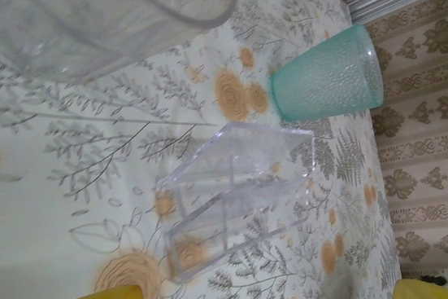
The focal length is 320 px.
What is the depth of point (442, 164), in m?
0.650
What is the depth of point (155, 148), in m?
0.196
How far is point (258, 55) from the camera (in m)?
0.321
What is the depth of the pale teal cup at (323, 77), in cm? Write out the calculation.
True size ≈ 6.6 cm
Opposite edges: (316, 45), (333, 115)
Size in the image = √((333 − 316)² + (115 − 45)²) = 72 px
Distance from the camera = focal length × true size ÷ size in the image = 320 × 6.6 ÷ 72 = 29.3 cm
